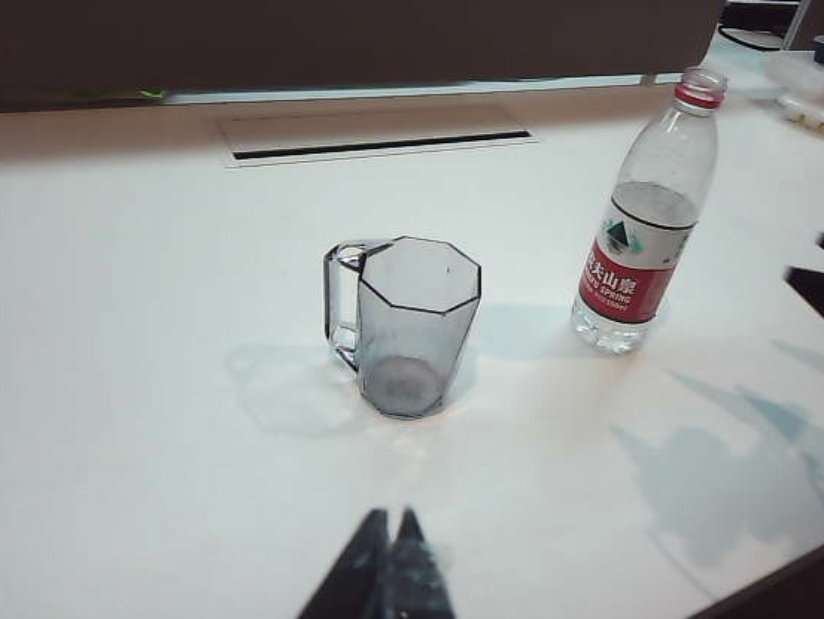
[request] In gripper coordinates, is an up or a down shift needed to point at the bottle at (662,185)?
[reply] It's down in the gripper's frame.
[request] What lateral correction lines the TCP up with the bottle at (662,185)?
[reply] It comes to 14.6 cm to the right.
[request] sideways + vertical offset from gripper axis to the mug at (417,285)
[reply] You'd move 2.2 cm to the left and 15.9 cm down.
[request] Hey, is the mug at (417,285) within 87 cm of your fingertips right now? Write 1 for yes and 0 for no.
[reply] 1
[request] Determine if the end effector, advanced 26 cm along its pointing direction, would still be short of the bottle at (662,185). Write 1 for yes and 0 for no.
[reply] 1
